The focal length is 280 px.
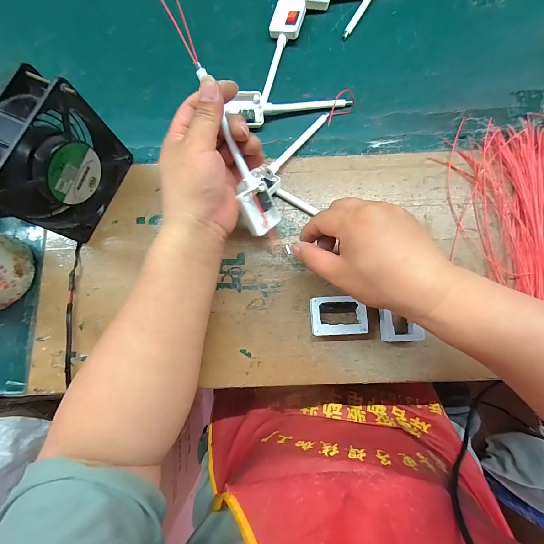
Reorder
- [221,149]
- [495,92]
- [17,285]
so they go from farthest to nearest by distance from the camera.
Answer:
[495,92]
[17,285]
[221,149]

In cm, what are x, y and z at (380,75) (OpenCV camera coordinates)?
(13.9, -25.2, 36.1)

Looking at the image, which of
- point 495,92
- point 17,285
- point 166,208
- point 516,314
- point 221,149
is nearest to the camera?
point 516,314

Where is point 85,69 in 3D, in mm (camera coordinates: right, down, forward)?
(-245, -266, 371)

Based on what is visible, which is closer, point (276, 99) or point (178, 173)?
point (178, 173)

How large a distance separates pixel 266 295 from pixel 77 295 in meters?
0.21

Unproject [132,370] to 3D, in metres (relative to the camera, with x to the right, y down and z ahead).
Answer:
(-0.110, 0.078, 0.223)

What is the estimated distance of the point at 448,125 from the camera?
347 mm

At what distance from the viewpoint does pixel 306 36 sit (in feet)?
1.23

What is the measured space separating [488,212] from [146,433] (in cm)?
41.6

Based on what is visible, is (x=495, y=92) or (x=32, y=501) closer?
(x=32, y=501)

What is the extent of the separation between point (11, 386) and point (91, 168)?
0.805ft

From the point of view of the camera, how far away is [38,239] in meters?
0.33

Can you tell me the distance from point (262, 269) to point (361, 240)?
0.14 m

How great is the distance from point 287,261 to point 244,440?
0.24 metres

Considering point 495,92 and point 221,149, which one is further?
point 495,92

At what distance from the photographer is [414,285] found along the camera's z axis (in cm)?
20.3

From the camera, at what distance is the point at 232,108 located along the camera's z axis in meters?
0.34

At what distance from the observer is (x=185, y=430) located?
0.77 metres

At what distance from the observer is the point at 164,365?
0.24 metres

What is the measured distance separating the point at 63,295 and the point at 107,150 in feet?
0.55

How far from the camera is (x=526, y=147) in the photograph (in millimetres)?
328

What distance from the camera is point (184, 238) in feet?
0.76
